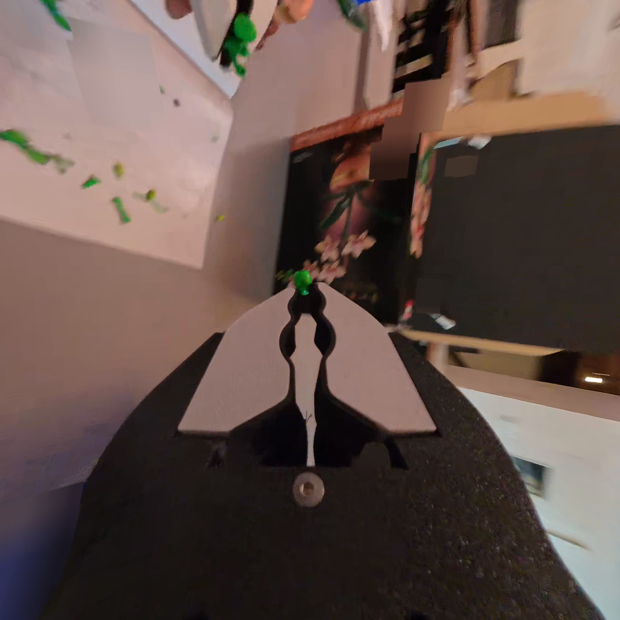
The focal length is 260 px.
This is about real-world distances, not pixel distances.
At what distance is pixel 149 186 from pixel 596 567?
583.1 centimetres

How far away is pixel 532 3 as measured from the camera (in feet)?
12.18

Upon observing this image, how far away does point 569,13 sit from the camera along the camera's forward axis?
3.50 m

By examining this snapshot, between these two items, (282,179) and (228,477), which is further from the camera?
(282,179)

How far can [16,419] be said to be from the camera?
180 millimetres

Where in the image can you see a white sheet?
(140, 140)

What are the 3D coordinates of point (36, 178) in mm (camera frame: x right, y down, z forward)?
(-186, -89, 177)

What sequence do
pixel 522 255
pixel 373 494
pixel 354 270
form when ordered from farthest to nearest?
pixel 522 255, pixel 354 270, pixel 373 494

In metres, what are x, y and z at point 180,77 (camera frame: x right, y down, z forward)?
(-0.122, -0.219, 0.245)

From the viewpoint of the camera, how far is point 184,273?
0.27 m

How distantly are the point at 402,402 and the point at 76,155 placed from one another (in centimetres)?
27.0

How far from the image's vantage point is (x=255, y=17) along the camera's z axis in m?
0.14

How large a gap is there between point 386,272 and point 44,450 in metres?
0.34

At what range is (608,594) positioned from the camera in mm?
3168

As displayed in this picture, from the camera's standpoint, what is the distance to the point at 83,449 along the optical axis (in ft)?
0.70

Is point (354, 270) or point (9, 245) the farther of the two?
point (354, 270)

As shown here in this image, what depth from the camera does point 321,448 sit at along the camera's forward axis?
1.709 ft

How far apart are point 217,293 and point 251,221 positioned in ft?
0.35
